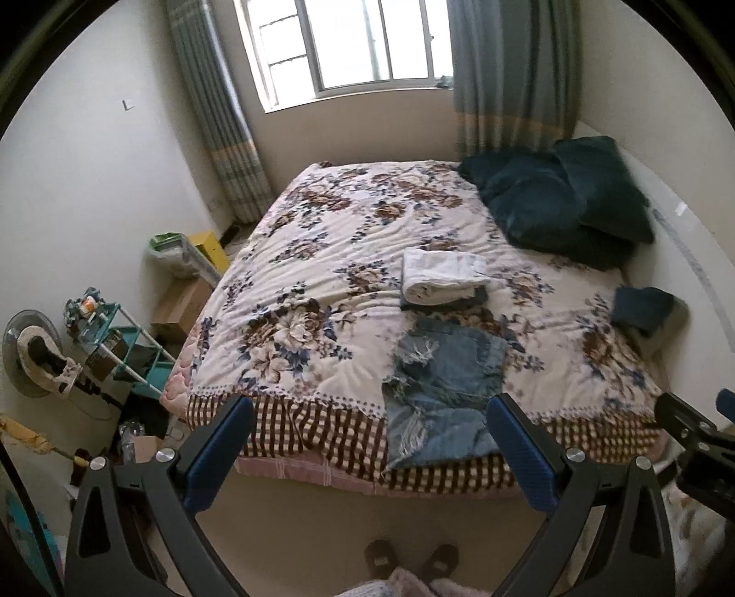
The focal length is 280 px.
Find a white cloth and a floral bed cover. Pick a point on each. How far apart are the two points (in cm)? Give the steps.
White cloth: pixel (435, 276), depth ≈ 85.3 cm
Floral bed cover: pixel (302, 324), depth ≈ 92.8 cm
Offset across the image ≈ 45.6 cm
Depth offset = 92.8 − 85.3 = 7.5 cm
Distance = √(offset across the image² + depth offset²) = √(45.6² + 7.5²) = 46.2 cm
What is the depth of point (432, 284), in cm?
84.1
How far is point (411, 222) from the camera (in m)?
1.233
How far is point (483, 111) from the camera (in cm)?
138.4
